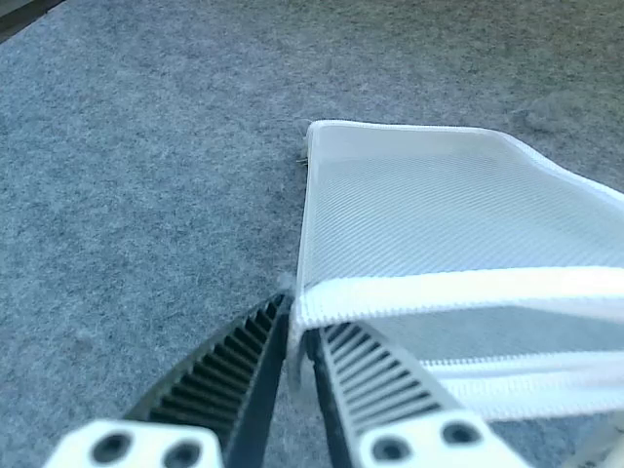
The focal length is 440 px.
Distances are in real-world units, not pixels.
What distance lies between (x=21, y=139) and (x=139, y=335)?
18.0 cm

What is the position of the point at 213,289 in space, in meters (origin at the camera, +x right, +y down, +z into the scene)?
(-0.052, 0.031, 0.238)

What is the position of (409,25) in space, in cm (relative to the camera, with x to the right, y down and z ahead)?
(8.6, -17.9, 38.5)

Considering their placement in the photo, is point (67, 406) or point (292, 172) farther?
point (292, 172)

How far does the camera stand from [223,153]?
294 millimetres

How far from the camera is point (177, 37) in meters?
0.373

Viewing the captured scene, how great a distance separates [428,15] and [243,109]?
0.201 m

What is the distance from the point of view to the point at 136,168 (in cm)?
28.8

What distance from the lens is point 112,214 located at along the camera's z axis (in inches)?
10.51

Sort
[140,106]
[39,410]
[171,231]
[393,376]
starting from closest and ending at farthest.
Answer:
[393,376] → [39,410] → [171,231] → [140,106]

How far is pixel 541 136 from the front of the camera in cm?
30.6

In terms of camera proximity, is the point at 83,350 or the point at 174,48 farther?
the point at 174,48

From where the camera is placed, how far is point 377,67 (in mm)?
350

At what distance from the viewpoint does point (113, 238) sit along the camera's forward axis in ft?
0.843

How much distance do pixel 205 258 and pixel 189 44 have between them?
212 millimetres

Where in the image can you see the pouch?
(438, 214)

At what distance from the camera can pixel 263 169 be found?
286 mm

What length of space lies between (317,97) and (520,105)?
0.149 meters
